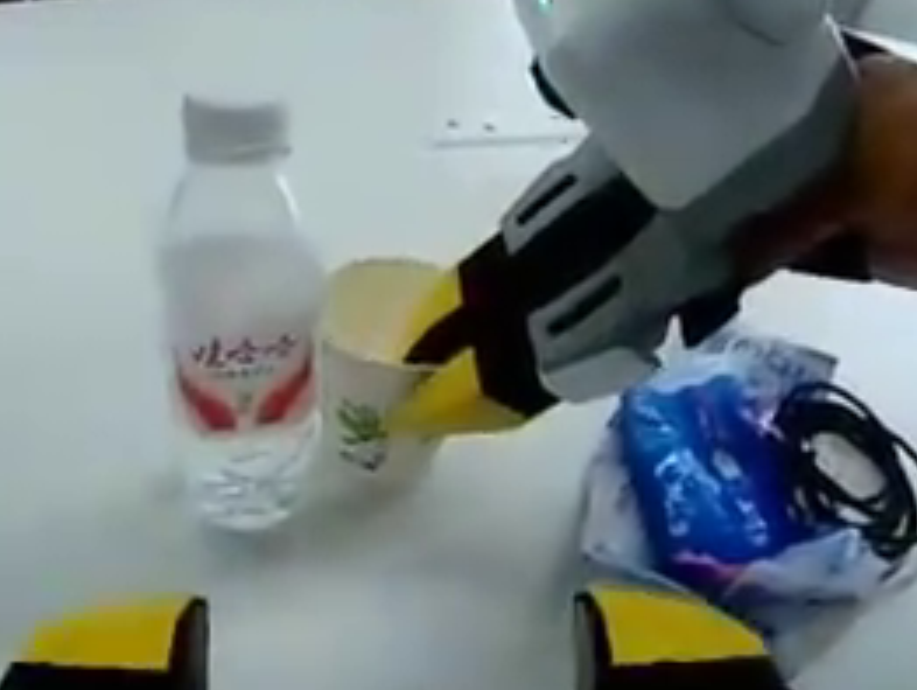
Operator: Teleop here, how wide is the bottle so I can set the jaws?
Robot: roughly 1.9 inches
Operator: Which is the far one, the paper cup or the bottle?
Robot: That would be the paper cup.
